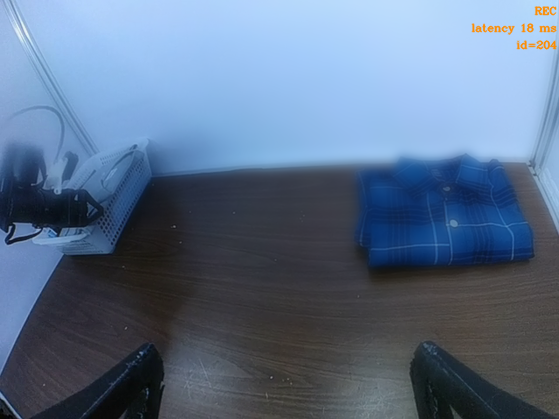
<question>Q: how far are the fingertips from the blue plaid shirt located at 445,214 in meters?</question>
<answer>about 0.392m</answer>
